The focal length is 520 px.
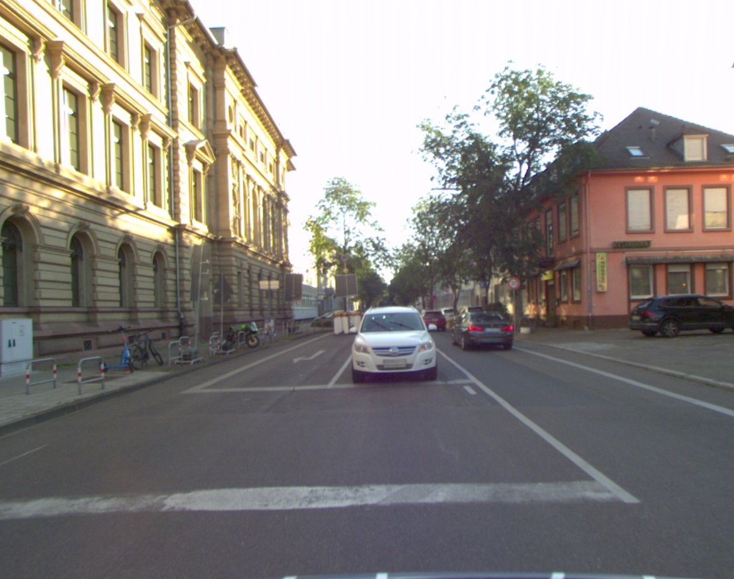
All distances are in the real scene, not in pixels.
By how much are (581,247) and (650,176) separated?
497 centimetres

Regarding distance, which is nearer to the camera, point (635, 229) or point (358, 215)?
point (635, 229)

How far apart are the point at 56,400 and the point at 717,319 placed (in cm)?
2180

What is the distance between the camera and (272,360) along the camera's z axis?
18342 mm

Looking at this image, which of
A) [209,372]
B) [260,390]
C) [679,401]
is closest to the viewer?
[679,401]

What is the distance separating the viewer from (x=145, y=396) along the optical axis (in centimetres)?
1149

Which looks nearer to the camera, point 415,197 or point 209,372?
point 209,372

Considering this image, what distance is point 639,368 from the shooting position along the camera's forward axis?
12894 millimetres

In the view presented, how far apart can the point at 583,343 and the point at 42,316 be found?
1915 centimetres

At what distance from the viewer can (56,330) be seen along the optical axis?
630 inches

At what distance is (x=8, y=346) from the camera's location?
13.2 meters

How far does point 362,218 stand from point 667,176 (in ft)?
88.3

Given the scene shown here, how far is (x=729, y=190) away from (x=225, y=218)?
27.2 meters

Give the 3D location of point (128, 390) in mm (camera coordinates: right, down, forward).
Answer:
(-5307, 2277, 11750)

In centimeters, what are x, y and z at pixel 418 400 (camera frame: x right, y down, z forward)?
(97, 205, 941)

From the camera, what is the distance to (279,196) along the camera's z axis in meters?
45.9

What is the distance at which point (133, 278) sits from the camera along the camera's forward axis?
21.4m

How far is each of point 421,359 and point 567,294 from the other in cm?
2108

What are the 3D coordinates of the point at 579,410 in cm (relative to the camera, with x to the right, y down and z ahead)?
(351, 198, 834)

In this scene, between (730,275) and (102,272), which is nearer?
(102,272)

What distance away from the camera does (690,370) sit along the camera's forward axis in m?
12.3

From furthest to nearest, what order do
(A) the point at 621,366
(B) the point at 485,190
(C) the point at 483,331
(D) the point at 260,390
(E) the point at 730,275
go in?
1. (E) the point at 730,275
2. (B) the point at 485,190
3. (C) the point at 483,331
4. (A) the point at 621,366
5. (D) the point at 260,390

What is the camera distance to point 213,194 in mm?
30050
